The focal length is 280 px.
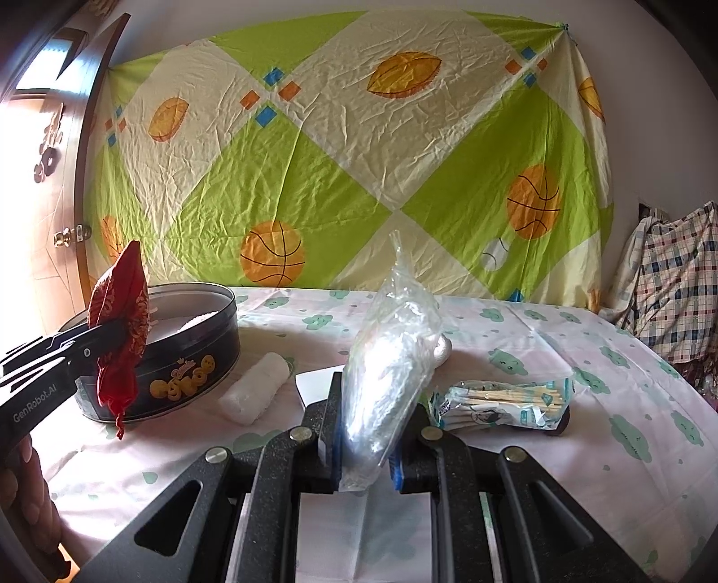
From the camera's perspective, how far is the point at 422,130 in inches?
16.73

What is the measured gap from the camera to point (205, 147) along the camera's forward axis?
45.4 centimetres

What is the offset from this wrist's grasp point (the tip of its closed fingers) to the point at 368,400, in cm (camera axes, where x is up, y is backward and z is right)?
(1.0, 5.1, 0.1)

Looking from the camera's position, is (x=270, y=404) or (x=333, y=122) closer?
(x=270, y=404)

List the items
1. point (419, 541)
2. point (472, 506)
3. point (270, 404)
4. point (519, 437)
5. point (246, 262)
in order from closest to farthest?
point (472, 506) → point (419, 541) → point (519, 437) → point (270, 404) → point (246, 262)

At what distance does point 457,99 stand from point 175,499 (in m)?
0.614

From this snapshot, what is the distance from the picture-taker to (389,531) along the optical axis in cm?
11.7

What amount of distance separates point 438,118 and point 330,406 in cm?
53.1

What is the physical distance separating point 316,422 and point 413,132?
511mm

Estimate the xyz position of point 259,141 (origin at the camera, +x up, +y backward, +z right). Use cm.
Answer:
(33.2, -44.8, -20.4)

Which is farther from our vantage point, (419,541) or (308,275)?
(308,275)

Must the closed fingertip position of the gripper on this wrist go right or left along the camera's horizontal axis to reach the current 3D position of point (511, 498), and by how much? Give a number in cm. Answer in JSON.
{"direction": "right", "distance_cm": 3.4}

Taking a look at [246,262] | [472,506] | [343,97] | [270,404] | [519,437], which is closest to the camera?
[472,506]

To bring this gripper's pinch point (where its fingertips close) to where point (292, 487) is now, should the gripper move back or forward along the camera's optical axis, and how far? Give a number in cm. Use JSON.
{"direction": "back", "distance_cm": 7.4}

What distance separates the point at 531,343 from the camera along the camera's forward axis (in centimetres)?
34.1

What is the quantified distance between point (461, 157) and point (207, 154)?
0.523 meters

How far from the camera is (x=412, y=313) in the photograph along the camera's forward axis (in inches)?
3.47

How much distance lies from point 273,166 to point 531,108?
0.549 meters

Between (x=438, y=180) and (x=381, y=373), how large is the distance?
48.0 cm

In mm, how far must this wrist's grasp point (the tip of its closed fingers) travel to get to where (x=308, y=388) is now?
102

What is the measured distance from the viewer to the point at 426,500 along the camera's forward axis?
13.7 cm

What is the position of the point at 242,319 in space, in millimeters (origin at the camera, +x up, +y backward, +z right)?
(-18, -417, -194)

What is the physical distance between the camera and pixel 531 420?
150 millimetres

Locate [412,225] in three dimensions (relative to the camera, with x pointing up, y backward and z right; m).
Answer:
(0.160, -0.506, 0.096)

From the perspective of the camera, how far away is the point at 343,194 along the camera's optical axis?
48.0 centimetres

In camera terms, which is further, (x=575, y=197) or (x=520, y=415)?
(x=575, y=197)

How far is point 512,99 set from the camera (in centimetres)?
37.2
